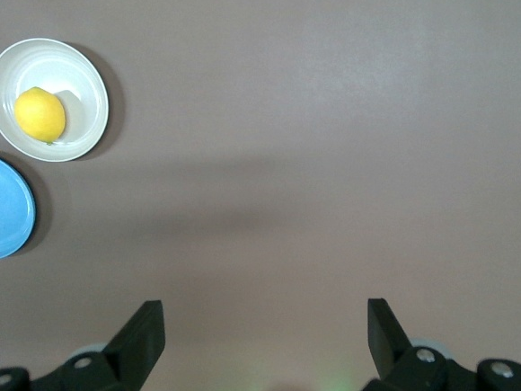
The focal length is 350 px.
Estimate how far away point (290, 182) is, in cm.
60.1
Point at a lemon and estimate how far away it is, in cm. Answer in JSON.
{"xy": [39, 111], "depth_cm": 52.7}
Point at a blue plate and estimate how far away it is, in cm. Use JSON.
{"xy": [16, 199], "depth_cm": 59.9}
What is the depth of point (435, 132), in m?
0.583
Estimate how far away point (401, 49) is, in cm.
56.2
